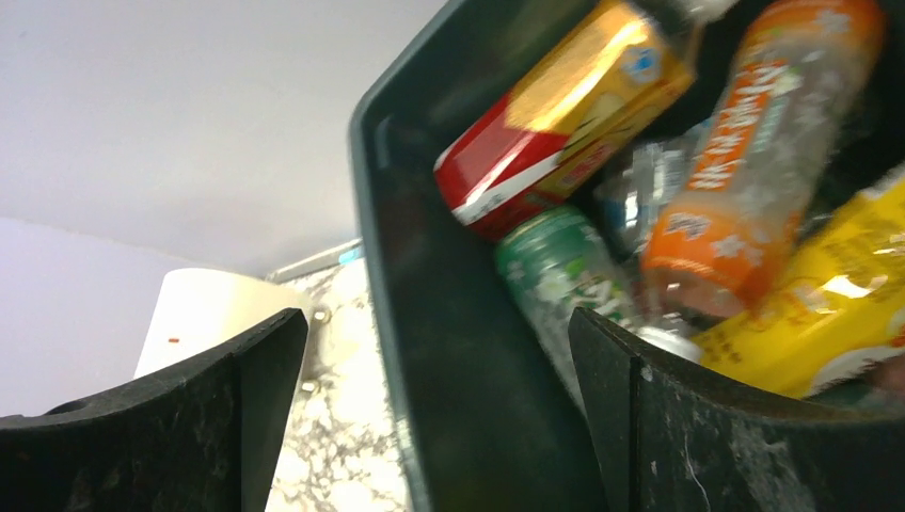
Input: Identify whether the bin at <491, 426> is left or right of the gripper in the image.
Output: right
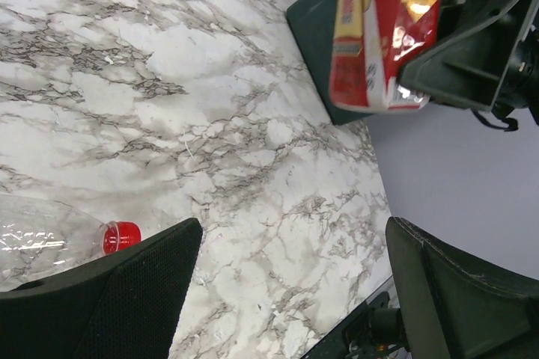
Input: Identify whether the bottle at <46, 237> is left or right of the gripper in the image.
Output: left
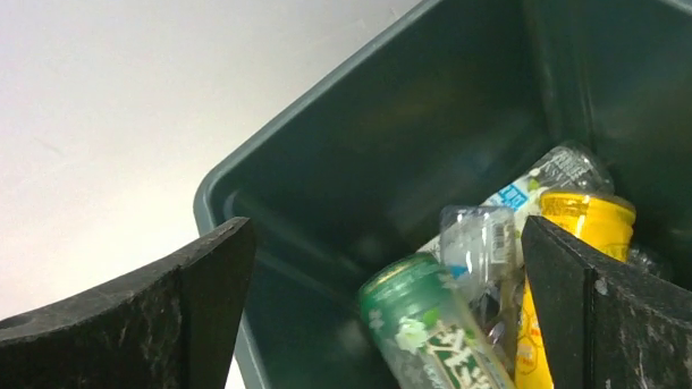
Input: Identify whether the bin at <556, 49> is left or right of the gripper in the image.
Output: right
